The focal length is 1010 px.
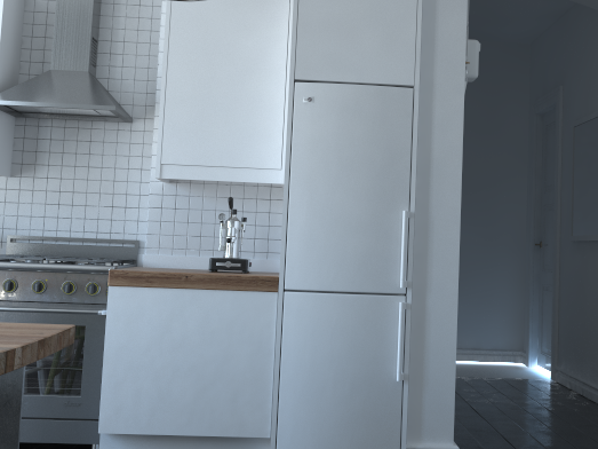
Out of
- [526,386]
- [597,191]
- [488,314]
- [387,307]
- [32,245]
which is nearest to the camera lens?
[387,307]

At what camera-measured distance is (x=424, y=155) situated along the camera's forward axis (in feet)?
15.9

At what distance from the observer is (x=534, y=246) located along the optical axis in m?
9.30

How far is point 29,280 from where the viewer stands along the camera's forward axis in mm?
4969

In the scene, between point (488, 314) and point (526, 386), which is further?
point (488, 314)

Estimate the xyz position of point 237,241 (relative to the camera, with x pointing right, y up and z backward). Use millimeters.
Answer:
(-310, -80, -5193)

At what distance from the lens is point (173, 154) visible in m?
5.11

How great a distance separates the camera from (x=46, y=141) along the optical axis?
5639 millimetres

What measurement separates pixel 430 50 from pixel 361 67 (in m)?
0.36

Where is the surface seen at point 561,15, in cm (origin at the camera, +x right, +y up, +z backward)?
(227, 180, -846)

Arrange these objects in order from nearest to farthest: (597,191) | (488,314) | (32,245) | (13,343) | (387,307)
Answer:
(13,343), (387,307), (32,245), (597,191), (488,314)

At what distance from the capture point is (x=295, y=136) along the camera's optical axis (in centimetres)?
479

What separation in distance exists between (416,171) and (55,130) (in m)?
2.08

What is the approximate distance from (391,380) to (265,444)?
25.9 inches

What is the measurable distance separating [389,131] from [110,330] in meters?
1.59

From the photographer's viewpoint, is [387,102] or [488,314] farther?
[488,314]

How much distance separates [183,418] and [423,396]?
112cm

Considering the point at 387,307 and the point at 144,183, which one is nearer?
the point at 387,307

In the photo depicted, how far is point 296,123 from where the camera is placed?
15.7 ft

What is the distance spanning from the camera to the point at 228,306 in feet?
15.7

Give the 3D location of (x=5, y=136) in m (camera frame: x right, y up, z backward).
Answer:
(-1.56, 0.47, -5.48)

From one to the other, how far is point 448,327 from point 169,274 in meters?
1.34

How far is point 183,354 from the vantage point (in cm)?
477
